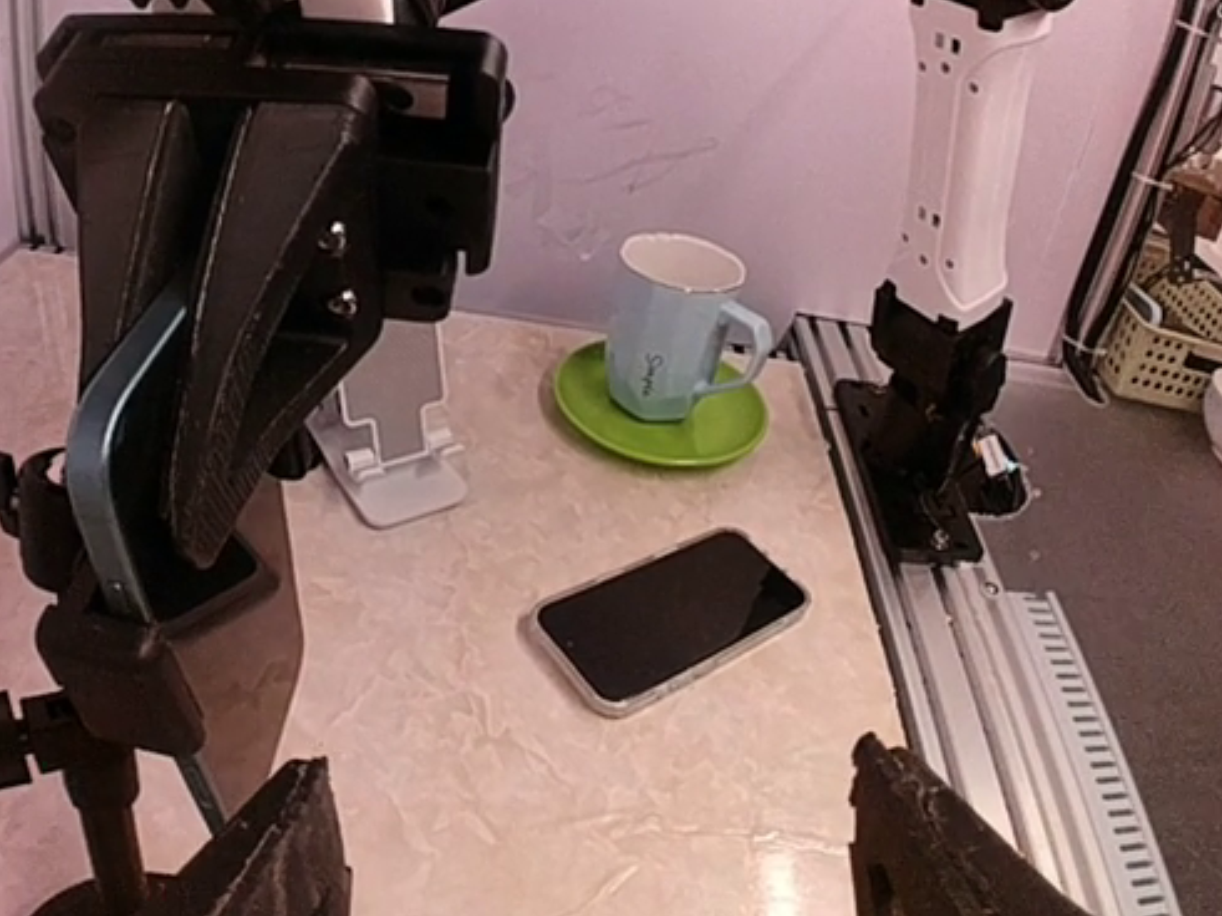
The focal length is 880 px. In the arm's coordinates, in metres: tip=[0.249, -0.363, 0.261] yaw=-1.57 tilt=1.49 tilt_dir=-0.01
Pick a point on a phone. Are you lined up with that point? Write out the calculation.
Phone: pixel (653, 626)
Going straight down, the gripper lands: below the image
Error right in the image ≈ 0.064 m
Error up in the image ≈ 0.254 m
Image right, in the arm's axes = (cos(yaw), sin(yaw)) = (cos(-1.57), sin(-1.57)) = (0.001, -1.000)
Image up, in the arm's axes = (-sin(yaw), cos(yaw)) = (1.000, 0.001)
Move = error right × image right + error up × image up = 0.064 × (0.001, -1.000) + 0.254 × (1.000, 0.001) = (0.254, -0.064) m
Goal = tip + move = (0.249, -0.363) + (0.254, -0.064) = (0.503, -0.427) m
Length of the move = √(0.254² + (-0.064)²) = 0.262 m
Lined up (within 0.02 m)? 0.262 ≥ 0.02, so no
